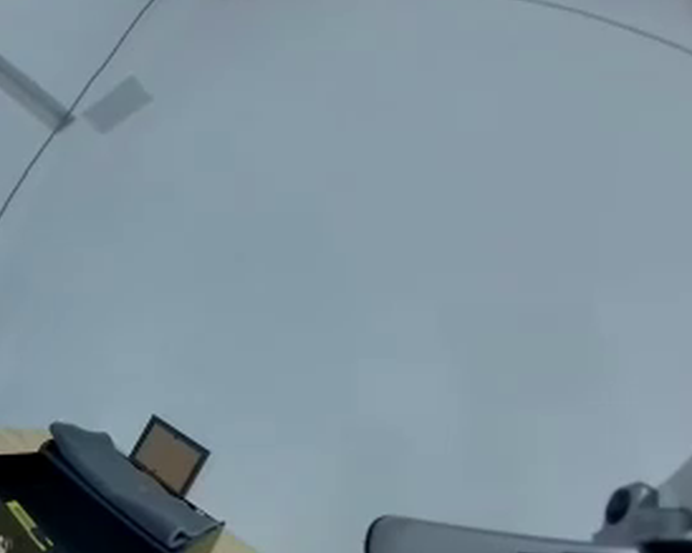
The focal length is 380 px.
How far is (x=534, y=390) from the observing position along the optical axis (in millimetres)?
629

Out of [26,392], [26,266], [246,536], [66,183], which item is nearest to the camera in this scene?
[246,536]

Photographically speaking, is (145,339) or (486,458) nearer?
(486,458)

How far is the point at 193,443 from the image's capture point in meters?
0.625

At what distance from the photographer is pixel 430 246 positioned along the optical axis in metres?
0.743

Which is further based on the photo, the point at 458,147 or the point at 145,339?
the point at 458,147

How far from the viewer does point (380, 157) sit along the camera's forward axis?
0.831m

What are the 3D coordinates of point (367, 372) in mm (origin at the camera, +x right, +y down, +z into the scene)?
(41, 161, 663)

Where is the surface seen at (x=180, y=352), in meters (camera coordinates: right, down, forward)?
(-0.327, 0.147, 0.710)

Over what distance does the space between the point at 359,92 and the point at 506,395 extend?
701mm

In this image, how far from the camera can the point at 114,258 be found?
82.0cm

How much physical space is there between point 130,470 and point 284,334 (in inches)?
14.69

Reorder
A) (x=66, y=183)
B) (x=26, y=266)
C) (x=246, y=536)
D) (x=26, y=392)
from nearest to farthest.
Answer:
(x=246, y=536)
(x=26, y=392)
(x=26, y=266)
(x=66, y=183)

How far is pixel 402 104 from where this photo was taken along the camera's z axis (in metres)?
0.882

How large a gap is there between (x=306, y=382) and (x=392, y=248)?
292 mm

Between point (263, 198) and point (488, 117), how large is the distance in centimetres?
50.2

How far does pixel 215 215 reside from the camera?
2.709 ft

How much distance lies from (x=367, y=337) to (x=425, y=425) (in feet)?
0.585

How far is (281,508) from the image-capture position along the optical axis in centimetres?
57.9

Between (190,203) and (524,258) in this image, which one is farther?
(190,203)

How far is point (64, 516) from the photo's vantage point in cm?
30.7

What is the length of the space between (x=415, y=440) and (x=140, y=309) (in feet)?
2.040

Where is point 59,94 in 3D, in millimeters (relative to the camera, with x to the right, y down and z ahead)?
(-733, -567, 859)
